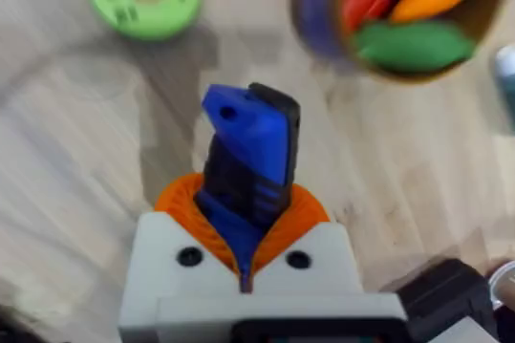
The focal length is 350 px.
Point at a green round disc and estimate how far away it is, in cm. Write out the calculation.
Location: (147, 19)
Edge pixels: (104, 20), (194, 20)
Apparent span = 194 - 104 = 90 px
Physical span: about 6.8 cm
Depth = focal length * physical span / apparent span = 350 * 6.8 / 90 = 26.4 cm
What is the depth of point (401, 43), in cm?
26.8
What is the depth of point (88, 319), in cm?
37.2
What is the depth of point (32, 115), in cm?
28.8
